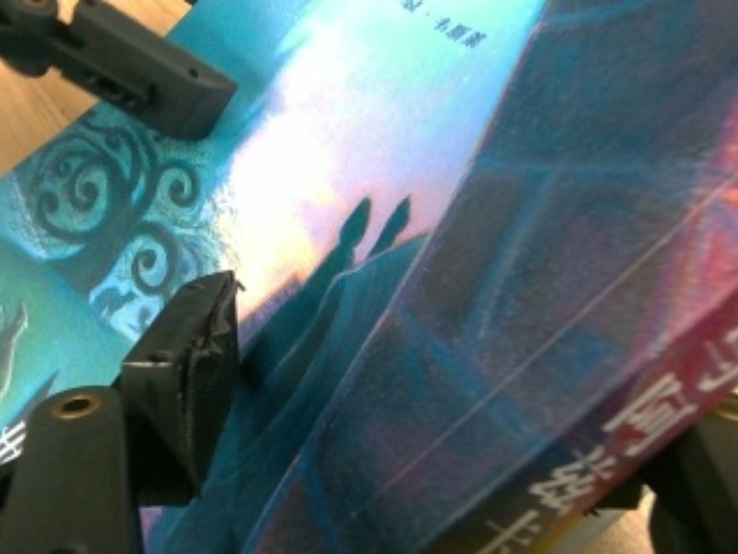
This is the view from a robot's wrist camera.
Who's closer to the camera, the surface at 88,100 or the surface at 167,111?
surface at 167,111
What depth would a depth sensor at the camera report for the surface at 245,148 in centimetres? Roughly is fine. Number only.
15
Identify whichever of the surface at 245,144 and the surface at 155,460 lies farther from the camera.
surface at 245,144
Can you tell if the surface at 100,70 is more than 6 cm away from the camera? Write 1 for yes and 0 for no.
1
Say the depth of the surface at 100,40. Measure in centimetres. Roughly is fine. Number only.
11
